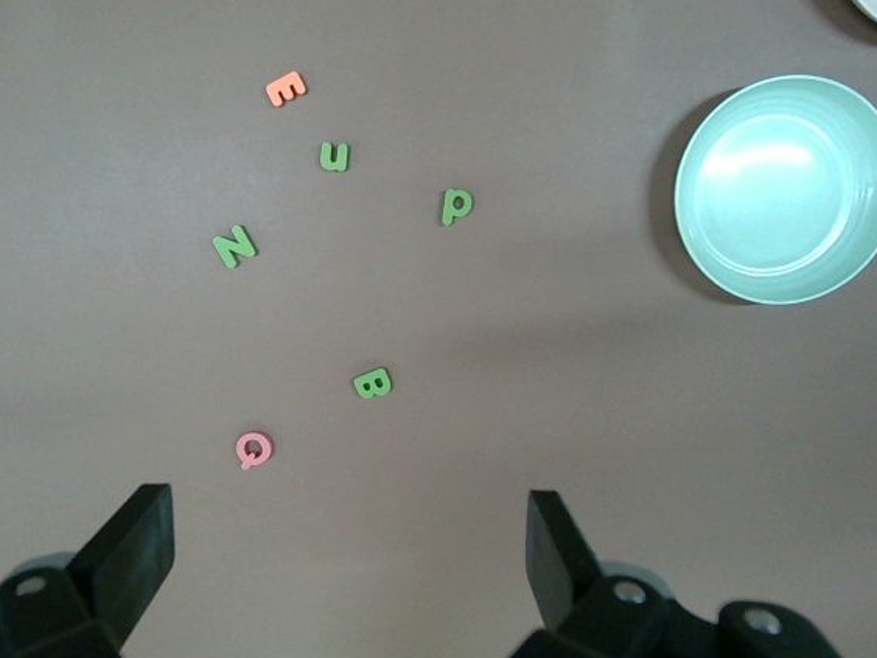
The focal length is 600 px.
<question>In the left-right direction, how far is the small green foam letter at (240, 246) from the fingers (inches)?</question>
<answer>Roughly 5.0 in left.</answer>
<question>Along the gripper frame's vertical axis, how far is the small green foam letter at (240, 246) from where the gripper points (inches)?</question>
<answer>It's 2.7 in up in the gripper's frame.</answer>
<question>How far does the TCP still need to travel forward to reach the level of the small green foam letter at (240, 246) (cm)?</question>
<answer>Approx. 39.2 cm.</answer>
